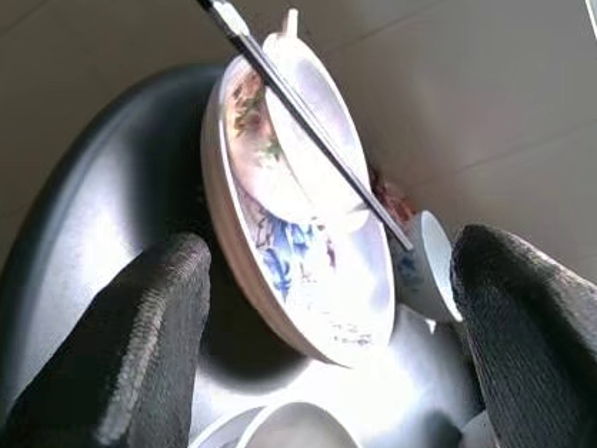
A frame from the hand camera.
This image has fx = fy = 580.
A string stretched from pixel [200, 116] to pixel [476, 93] would measure 32.3 cm.
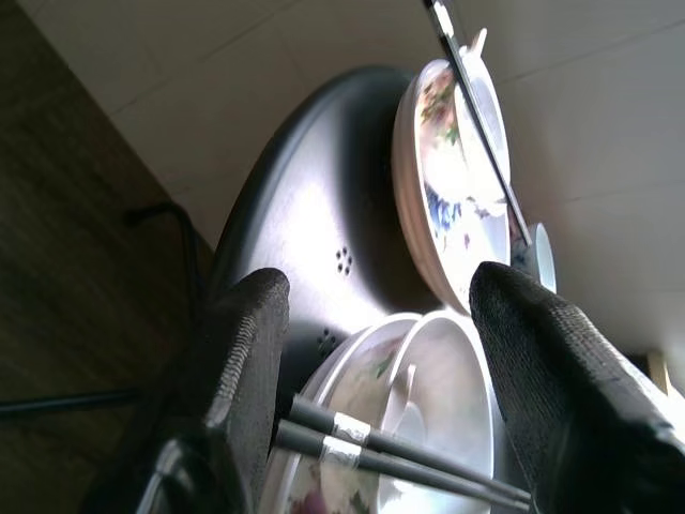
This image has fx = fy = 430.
A string stretched from pixel [291, 33] to pixel [298, 28] would measure 1.2 cm.
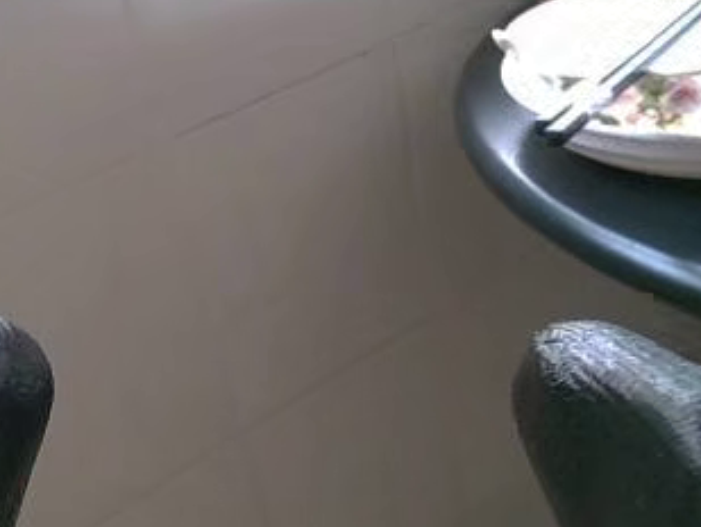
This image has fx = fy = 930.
A string stretched from pixel [132, 203] to pixel [454, 23] would measure 26.5 cm.
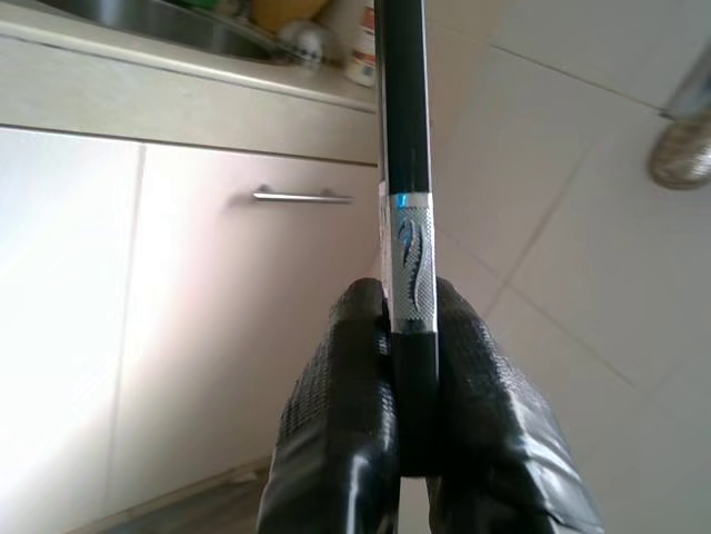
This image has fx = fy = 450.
A string stretched from pixel [58, 188] to pixel [244, 89] would measure 20.4 cm.
